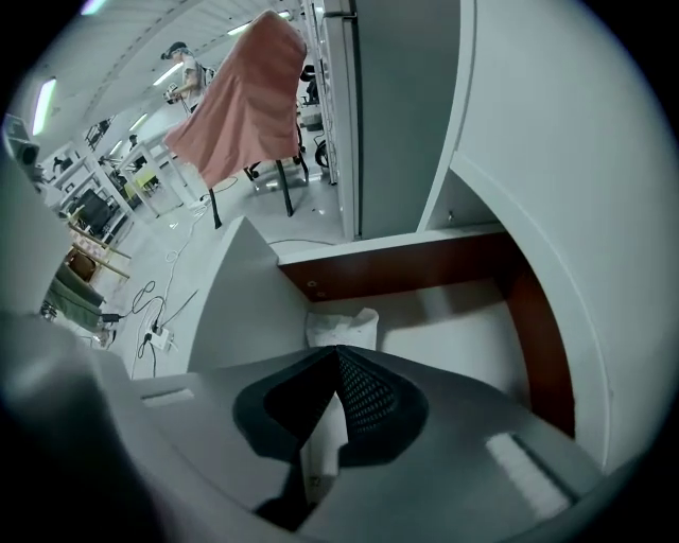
### delta depth point (265, 185) vs the open drawer at (403, 265)?
A) 229 centimeters B) 149 centimeters C) 97 centimeters D) 353 centimeters
C) 97 centimeters

### Q: distance between the open drawer at (403, 265) and point (279, 147)?
A) 42 centimeters B) 79 centimeters
B) 79 centimeters

### Work out how far point (197, 191) is from point (323, 155).
A) 251 centimeters B) 429 centimeters C) 86 centimeters D) 147 centimeters
D) 147 centimeters

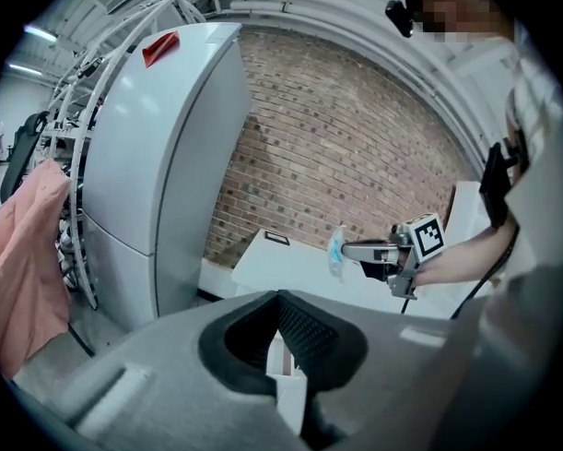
### delta depth point (256, 158) vs the bag at (335, 251)?
A) 34 centimeters B) 106 centimeters C) 60 centimeters D) 186 centimeters
C) 60 centimeters

### Q: distance between point (178, 142) and the bag at (335, 251)?
A) 103 centimeters B) 27 centimeters C) 53 centimeters D) 14 centimeters
C) 53 centimeters

### Work out how far point (214, 148) is from point (256, 158).
A) 7 centimeters B) 34 centimeters C) 20 centimeters D) 11 centimeters
B) 34 centimeters

